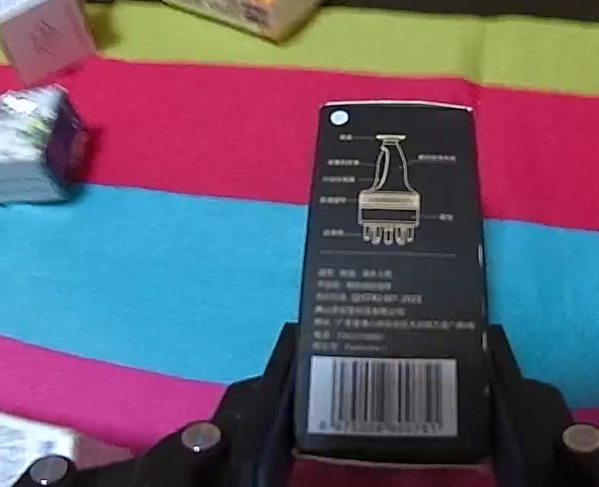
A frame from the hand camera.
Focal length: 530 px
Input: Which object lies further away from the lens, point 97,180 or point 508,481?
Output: point 97,180
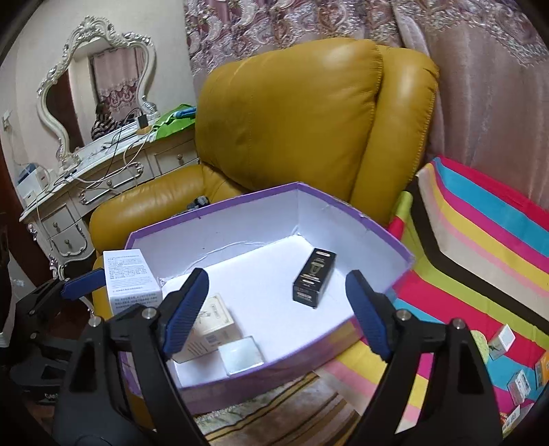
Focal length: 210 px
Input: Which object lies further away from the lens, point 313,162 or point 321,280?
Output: point 313,162
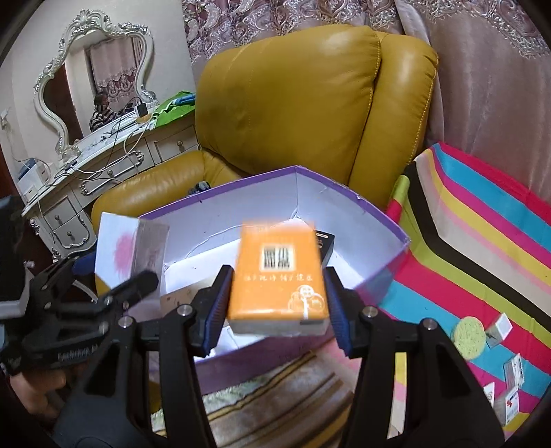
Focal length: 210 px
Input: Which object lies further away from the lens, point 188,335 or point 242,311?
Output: point 242,311
